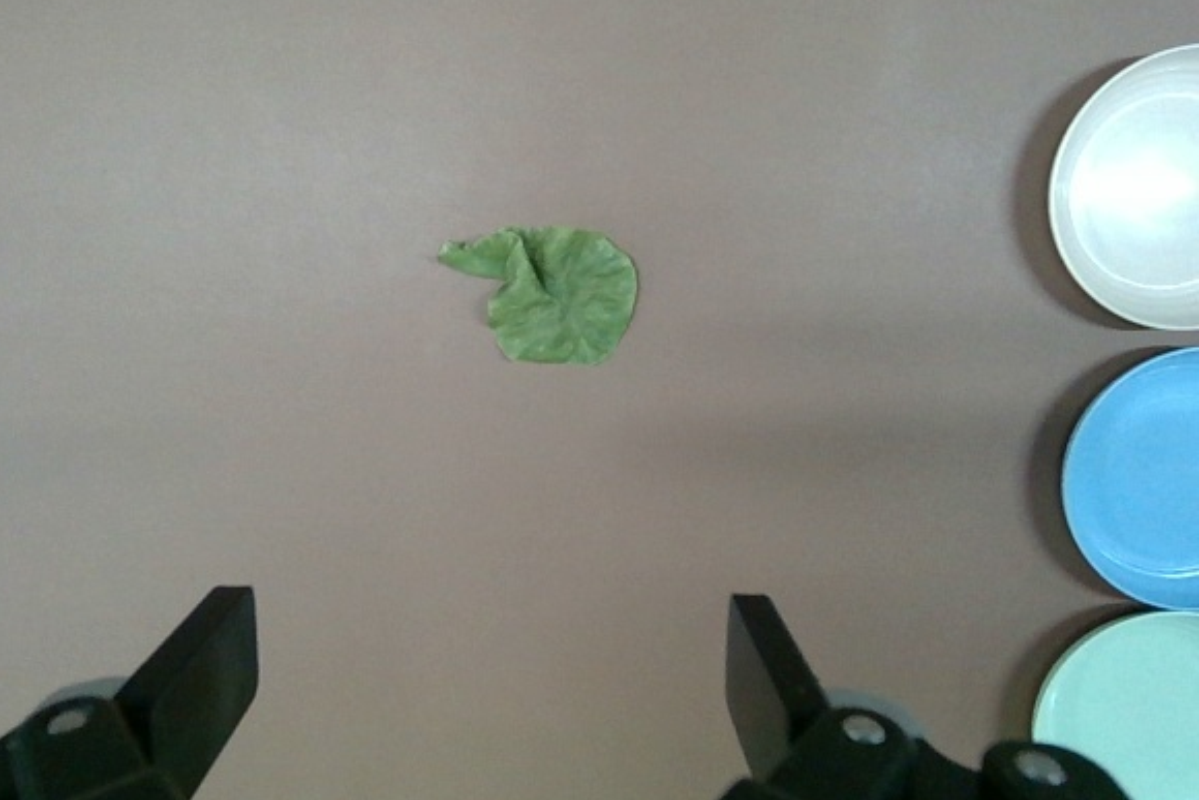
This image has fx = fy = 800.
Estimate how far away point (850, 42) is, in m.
0.58
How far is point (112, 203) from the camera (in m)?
0.61
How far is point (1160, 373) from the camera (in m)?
0.58
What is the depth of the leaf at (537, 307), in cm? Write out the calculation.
Actual size ≈ 9.9 cm
Opposite edges: (537, 228), (537, 360)
Size in the image = 360 − 228 = 132 px
Distance = focal length × actual size ÷ size in the image = 800 × 9.9 ÷ 132 = 60.0 cm
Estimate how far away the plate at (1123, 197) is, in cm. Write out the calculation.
Actual size ≈ 17.4 cm
Opposite edges: (1123, 71), (1123, 317)
Size in the image = 317 − 71 = 246 px
Distance = focal length × actual size ÷ size in the image = 800 × 17.4 ÷ 246 = 56.6 cm
